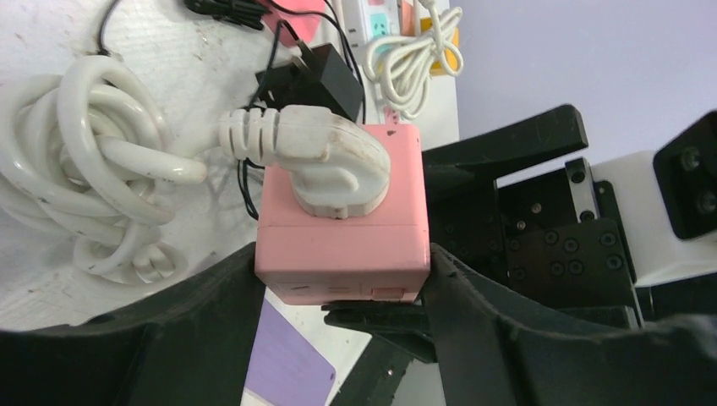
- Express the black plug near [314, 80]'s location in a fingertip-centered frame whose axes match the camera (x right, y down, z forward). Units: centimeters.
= (-2.1, -9.7, 8.3)
